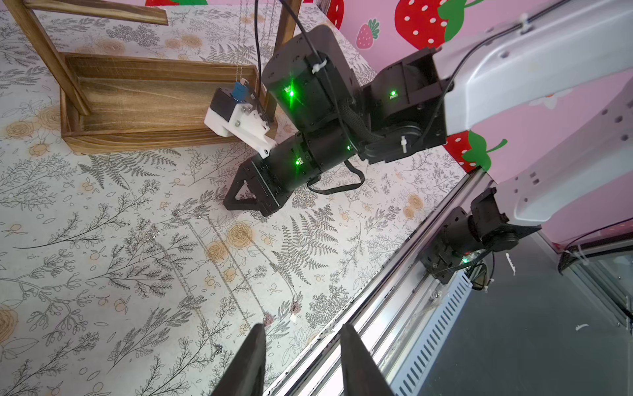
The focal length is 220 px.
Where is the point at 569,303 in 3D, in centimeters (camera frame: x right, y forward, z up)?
(60.2, 50.8, -20.9)

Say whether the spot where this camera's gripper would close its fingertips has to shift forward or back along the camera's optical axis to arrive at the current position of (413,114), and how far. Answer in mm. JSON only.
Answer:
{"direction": "forward", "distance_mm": 104}

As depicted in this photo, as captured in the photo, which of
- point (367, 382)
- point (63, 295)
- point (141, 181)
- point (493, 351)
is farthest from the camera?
point (493, 351)

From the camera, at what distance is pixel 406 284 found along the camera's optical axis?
0.40m

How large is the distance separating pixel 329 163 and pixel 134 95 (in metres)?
0.37

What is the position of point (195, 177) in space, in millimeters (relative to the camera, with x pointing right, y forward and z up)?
(-184, 358, 43)

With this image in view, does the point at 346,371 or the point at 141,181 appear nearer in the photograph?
the point at 346,371

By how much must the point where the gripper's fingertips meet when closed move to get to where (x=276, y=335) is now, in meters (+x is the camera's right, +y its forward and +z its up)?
(-0.044, 0.209, -0.116)

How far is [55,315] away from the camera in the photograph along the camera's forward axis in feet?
0.81

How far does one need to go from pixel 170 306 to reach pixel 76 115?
29.9 centimetres

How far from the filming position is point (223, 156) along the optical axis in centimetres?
38.9

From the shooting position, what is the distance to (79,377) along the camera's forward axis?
0.765 ft

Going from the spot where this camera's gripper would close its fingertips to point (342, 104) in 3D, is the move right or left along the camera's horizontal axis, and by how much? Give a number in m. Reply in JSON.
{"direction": "right", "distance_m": 0.029}

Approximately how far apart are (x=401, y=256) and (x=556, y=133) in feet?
1.56

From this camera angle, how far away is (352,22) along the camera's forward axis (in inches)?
28.58

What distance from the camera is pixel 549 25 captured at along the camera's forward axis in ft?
0.53

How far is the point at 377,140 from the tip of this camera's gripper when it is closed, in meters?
0.17

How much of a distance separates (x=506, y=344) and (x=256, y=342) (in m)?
0.54

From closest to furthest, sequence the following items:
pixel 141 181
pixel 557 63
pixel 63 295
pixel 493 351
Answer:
pixel 557 63, pixel 63 295, pixel 141 181, pixel 493 351

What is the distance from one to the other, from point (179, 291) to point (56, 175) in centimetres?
22.6

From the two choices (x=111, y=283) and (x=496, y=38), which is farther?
(x=111, y=283)

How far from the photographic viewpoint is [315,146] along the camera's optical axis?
238 mm

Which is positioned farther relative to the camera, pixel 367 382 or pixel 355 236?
pixel 355 236

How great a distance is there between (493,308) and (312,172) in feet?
1.51

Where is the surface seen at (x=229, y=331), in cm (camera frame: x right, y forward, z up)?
(-10.3, 29.0, -15.4)

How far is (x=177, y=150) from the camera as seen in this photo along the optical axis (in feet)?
1.21

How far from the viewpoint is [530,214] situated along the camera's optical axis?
0.32 m
